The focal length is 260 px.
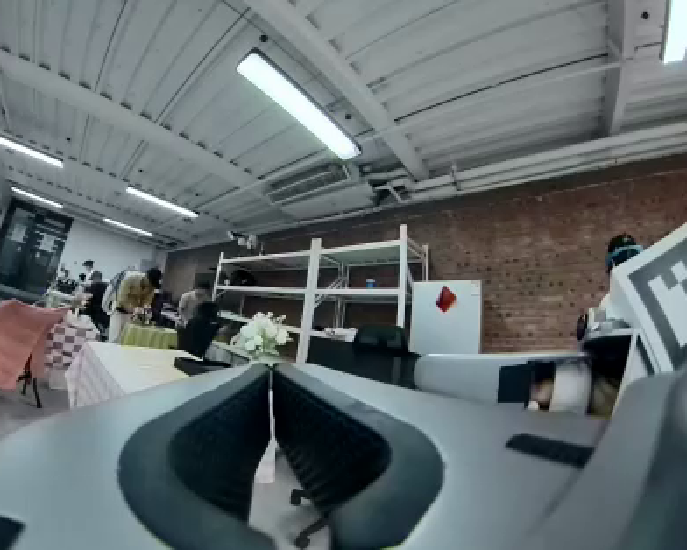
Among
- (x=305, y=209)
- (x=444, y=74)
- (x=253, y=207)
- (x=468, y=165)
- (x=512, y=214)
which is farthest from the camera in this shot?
(x=253, y=207)

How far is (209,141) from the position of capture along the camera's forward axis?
2474 mm

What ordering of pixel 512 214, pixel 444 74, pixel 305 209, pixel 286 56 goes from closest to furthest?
pixel 286 56, pixel 444 74, pixel 512 214, pixel 305 209

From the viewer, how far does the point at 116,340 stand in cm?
235.8

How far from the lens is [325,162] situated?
2945mm

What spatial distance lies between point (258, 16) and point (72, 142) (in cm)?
333.0

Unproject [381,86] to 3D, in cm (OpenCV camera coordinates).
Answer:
(38.1, -148.6, 185.7)

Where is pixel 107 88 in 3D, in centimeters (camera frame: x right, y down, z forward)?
(-217.2, -179.4, 146.7)

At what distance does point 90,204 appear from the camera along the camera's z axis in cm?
347.6

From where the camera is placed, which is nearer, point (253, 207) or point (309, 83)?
point (309, 83)

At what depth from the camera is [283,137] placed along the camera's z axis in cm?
249.7

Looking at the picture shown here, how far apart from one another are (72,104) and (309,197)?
9.512 feet

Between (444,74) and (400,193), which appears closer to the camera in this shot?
(444,74)

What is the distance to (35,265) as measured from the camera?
118.75 inches

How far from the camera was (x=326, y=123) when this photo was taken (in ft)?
5.793

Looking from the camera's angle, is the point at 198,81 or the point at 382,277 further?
the point at 382,277

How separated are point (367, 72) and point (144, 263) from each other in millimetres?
5568

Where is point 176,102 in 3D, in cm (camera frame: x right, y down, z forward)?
(-152.7, -166.0, 183.6)

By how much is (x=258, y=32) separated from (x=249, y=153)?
1.572 metres

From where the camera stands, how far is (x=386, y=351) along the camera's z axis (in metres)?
1.666

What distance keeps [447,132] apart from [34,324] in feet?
12.031

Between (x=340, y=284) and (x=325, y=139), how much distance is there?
1.803 m

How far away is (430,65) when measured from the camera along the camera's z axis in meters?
1.644
